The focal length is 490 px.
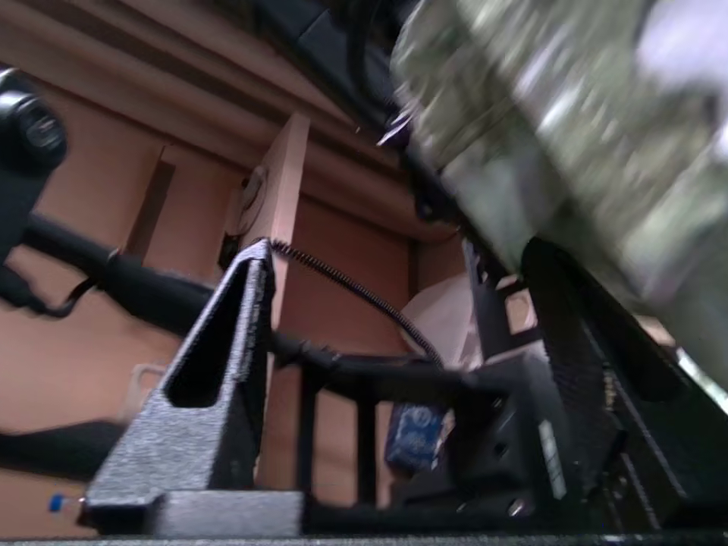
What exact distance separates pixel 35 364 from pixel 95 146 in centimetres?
73.0

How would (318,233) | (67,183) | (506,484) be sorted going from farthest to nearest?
(318,233) → (67,183) → (506,484)

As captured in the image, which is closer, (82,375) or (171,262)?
(82,375)

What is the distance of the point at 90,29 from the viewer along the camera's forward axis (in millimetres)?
1387

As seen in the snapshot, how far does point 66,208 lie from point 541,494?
1499mm

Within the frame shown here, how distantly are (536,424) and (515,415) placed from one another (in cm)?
1.3

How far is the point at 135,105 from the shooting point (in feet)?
5.126

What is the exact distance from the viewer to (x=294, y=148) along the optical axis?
1404mm

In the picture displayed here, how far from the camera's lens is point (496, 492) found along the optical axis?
272 mm

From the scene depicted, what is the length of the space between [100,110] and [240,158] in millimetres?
468

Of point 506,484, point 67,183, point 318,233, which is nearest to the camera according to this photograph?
point 506,484

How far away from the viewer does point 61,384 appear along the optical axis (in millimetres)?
1141

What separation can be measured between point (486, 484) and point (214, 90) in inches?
59.04

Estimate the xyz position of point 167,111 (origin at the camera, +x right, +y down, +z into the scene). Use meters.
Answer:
(-0.646, -0.532, 1.594)

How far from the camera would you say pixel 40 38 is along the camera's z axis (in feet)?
4.590

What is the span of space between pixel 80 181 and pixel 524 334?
1387mm

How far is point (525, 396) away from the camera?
0.293m

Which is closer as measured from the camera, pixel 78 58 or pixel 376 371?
pixel 376 371

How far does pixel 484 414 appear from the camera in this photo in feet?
0.974

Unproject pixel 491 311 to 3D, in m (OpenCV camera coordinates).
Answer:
(0.169, 0.051, 0.648)

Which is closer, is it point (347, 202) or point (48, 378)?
point (48, 378)

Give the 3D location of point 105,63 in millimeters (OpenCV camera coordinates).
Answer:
(-767, -621, 1432)

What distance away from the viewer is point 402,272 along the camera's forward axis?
81.06 inches
